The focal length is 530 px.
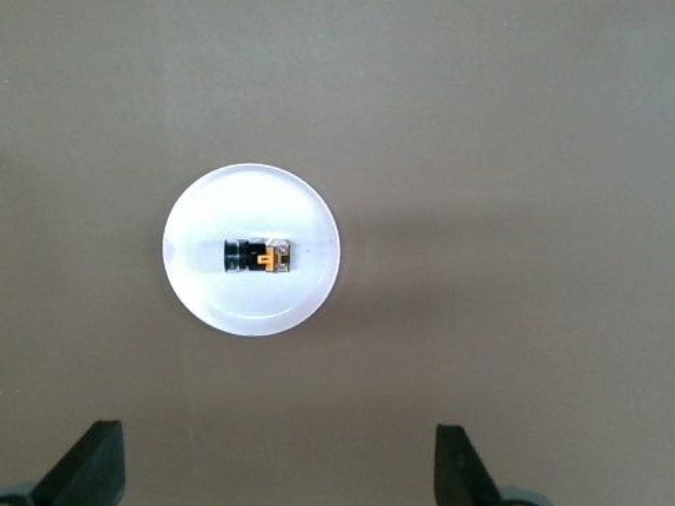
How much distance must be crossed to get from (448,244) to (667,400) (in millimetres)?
328

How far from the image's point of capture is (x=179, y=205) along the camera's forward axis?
543mm

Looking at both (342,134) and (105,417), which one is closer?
(342,134)

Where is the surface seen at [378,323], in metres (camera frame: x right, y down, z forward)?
(0.046, 0.079, 0.598)

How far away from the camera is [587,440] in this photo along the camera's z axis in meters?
0.642

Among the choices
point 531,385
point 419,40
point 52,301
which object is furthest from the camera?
point 531,385

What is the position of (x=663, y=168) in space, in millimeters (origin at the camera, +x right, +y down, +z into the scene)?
(348, -91, 574)

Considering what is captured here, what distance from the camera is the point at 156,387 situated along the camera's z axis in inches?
23.76

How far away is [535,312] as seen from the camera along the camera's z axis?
60.4 cm

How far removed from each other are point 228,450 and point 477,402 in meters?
0.296

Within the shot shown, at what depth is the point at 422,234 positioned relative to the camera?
1.897 feet

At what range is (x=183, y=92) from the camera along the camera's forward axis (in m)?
0.534

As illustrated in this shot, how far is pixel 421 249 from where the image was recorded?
58.2 cm

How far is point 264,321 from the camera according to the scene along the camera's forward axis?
0.583 meters

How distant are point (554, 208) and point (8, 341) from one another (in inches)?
24.47

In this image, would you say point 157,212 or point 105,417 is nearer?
point 157,212

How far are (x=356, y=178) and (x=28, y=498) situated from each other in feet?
1.562

